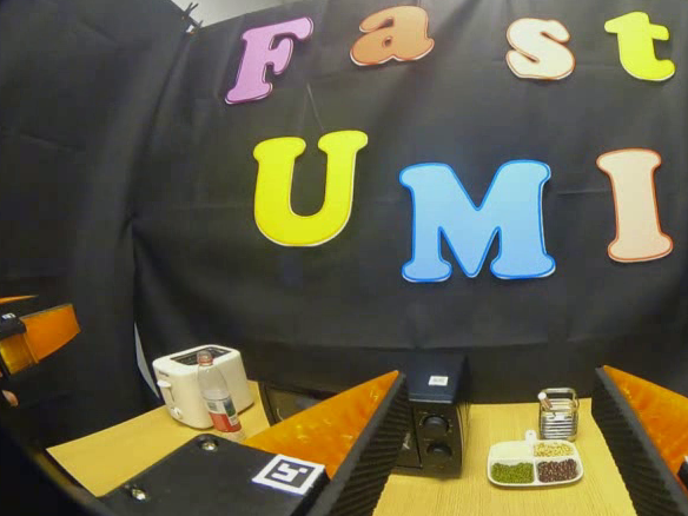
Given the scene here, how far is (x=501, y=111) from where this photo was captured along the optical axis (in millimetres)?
794

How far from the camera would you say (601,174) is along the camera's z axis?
0.69 meters

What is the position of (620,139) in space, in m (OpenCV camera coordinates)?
(0.634, -0.320, 0.674)

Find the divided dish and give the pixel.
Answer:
(536, 465)

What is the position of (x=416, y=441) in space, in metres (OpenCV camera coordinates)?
(0.083, 0.328, 0.530)

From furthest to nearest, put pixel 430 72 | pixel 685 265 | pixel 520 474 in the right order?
pixel 430 72
pixel 685 265
pixel 520 474

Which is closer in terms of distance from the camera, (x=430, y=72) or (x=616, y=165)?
(x=616, y=165)

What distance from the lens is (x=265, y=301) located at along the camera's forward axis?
39.59 inches

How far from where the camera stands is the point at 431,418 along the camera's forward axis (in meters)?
0.51

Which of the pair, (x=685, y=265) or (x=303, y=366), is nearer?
(x=685, y=265)

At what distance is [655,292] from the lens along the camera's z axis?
0.62m

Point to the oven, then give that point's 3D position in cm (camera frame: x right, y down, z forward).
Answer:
(432, 432), at (10.6, 29.9, 50.4)

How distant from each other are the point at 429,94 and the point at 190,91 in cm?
90.1

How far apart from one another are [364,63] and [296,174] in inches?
16.31

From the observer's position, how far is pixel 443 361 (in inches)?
26.36

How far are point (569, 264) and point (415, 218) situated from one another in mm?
369

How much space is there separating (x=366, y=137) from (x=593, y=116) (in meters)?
0.58

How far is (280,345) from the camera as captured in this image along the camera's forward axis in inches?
39.21

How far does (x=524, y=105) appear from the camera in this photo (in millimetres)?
773
